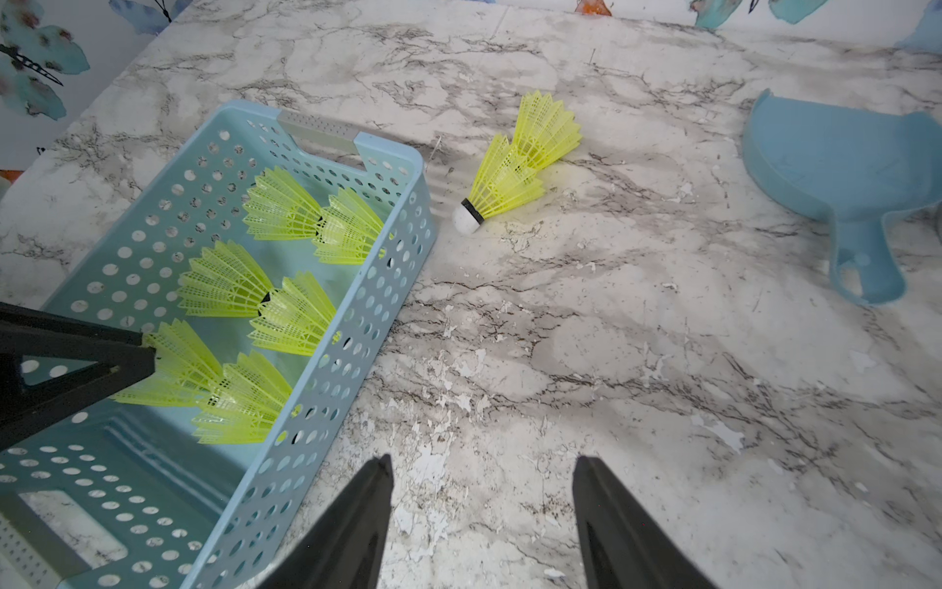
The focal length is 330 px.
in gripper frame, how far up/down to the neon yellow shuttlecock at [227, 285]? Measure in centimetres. 2.5 cm down.
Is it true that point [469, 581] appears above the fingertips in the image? No.
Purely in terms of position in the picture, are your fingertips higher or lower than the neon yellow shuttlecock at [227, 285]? Lower.
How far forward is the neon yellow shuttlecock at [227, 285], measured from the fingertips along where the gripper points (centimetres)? About 17.4 cm.
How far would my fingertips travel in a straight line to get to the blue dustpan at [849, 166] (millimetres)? About 393 mm.
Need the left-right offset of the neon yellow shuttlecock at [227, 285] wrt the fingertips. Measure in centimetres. 19.9 cm left.
